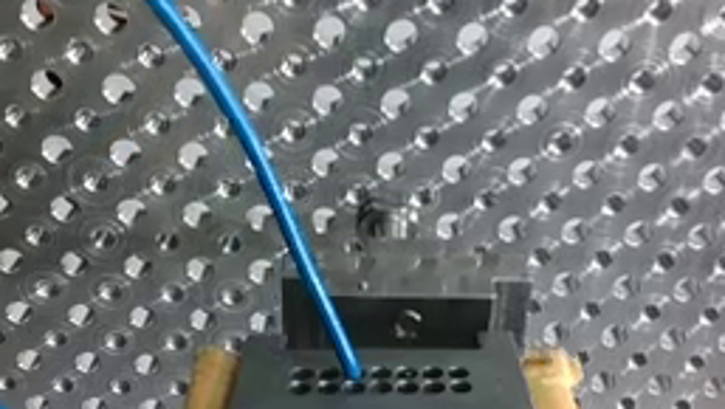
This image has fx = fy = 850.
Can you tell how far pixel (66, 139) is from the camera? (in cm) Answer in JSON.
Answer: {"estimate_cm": 26}
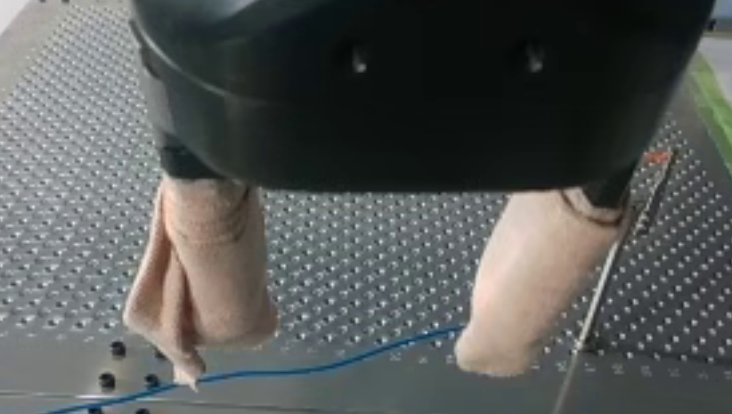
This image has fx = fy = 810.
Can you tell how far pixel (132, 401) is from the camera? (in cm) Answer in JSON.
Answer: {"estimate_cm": 52}
